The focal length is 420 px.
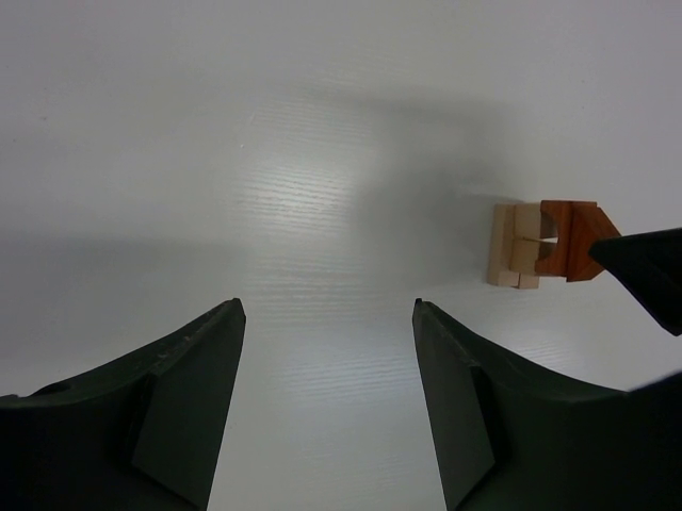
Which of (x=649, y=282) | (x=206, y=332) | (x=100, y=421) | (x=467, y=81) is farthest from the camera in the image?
(x=467, y=81)

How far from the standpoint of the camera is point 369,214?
0.334m

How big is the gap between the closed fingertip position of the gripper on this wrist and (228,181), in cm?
17.6

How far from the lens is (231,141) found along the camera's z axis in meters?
0.288

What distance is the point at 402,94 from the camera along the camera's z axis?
12.98 inches

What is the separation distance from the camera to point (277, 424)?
33.1 centimetres

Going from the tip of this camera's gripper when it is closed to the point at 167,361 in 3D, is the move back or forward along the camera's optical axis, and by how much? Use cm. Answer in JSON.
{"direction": "back", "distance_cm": 6.0}

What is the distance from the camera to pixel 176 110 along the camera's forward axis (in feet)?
0.897

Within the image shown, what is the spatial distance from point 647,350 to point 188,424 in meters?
0.561

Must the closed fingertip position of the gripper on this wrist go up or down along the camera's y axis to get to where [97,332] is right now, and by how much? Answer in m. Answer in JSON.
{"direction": "down", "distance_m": 0.033}

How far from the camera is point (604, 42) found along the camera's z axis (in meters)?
0.399

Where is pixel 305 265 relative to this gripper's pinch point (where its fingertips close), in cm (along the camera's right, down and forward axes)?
(-2.4, -1.1, 17.2)

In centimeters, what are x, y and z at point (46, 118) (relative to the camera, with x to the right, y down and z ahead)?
(-18.0, -8.3, 24.9)

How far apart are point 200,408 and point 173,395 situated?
0.062 ft

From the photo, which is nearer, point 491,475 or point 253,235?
point 491,475

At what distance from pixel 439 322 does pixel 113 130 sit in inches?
9.72

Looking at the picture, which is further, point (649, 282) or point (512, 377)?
point (649, 282)

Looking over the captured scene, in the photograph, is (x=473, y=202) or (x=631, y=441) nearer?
(x=631, y=441)

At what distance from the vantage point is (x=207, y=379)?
11.0 centimetres

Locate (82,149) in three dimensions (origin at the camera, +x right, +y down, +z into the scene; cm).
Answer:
(-16.3, -6.6, 25.7)

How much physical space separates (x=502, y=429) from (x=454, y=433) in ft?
0.104

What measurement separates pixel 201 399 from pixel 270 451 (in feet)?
0.844

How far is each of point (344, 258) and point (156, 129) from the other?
16.1 cm

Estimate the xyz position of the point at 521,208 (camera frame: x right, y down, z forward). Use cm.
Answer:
(15.4, -4.2, 36.3)

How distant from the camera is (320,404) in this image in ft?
1.123

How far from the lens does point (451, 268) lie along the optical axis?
1.215ft

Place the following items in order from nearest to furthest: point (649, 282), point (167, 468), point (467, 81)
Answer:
1. point (167, 468)
2. point (649, 282)
3. point (467, 81)
